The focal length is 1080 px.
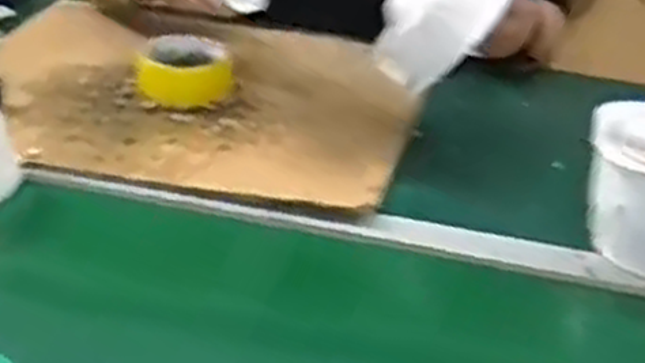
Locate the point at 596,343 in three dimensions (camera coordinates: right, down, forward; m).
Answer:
(0.229, 0.135, 0.894)

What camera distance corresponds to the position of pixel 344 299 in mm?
948

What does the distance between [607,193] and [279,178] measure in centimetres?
28.6

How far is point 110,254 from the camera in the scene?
920 millimetres

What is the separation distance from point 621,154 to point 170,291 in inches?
15.57

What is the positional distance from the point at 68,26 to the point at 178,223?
410mm

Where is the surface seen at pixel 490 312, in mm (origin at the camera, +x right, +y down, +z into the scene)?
(145, 113, 930)

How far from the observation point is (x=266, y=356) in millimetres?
945

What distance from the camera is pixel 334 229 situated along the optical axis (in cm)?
88.7

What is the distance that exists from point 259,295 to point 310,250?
0.060 metres

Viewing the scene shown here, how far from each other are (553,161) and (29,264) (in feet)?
1.530

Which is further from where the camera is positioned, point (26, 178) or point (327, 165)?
point (327, 165)

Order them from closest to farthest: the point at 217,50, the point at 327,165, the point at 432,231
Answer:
1. the point at 432,231
2. the point at 327,165
3. the point at 217,50

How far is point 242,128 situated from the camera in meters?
1.026

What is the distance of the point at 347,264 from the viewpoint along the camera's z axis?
3.107 feet

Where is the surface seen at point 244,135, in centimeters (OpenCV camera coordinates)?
(-7.3, -4.3, 101.4)

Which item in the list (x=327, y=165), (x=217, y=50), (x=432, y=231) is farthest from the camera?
(x=217, y=50)

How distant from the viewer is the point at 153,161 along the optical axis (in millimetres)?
943

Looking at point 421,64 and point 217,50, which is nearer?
point 421,64

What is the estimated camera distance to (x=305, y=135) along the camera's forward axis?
102.8 cm

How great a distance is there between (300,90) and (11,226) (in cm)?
34.8

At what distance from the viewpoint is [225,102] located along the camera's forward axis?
3.515 feet
